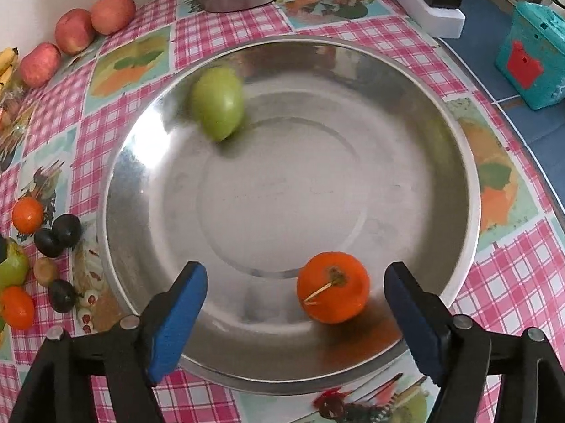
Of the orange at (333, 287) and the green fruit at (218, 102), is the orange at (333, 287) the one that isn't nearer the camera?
no
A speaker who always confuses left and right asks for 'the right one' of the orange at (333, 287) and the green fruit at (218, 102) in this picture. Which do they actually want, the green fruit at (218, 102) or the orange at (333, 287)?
the green fruit
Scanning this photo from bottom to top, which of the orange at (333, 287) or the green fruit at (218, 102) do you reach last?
the green fruit
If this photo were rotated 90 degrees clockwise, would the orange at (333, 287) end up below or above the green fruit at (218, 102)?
below
